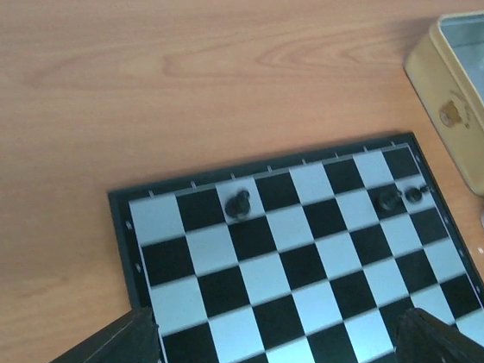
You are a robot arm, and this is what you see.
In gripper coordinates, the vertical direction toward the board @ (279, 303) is down.
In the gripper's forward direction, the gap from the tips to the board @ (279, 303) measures 122 mm.
